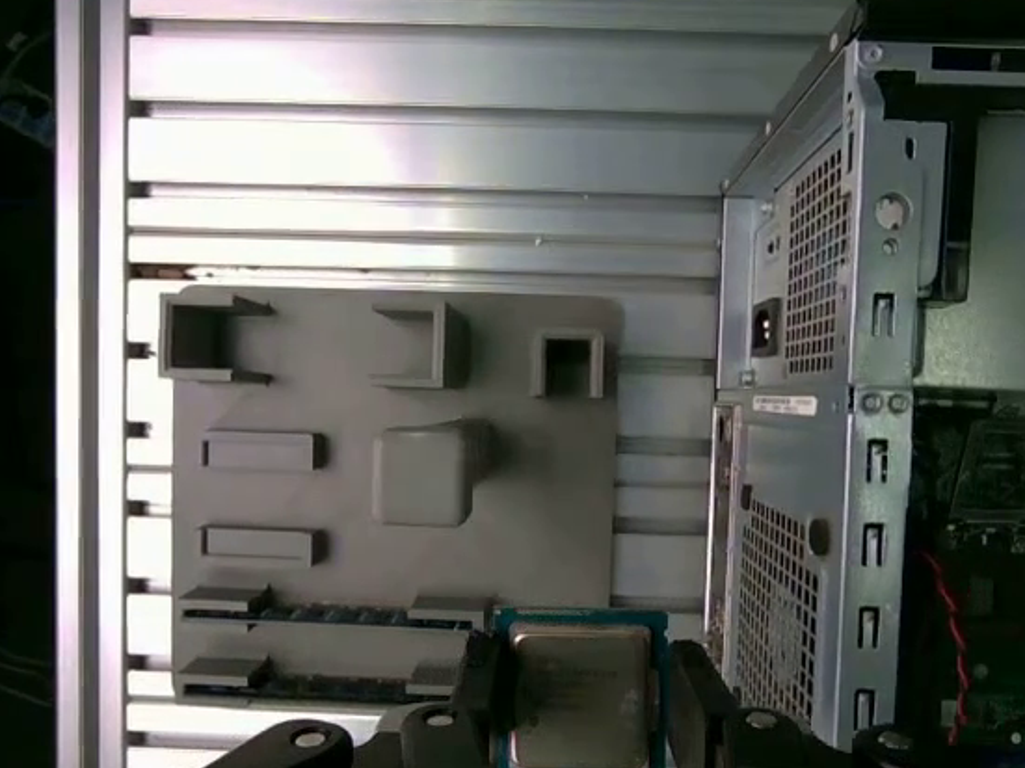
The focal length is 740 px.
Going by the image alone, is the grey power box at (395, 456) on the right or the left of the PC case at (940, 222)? left
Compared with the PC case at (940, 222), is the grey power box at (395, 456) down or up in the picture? down
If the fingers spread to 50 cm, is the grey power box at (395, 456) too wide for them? no
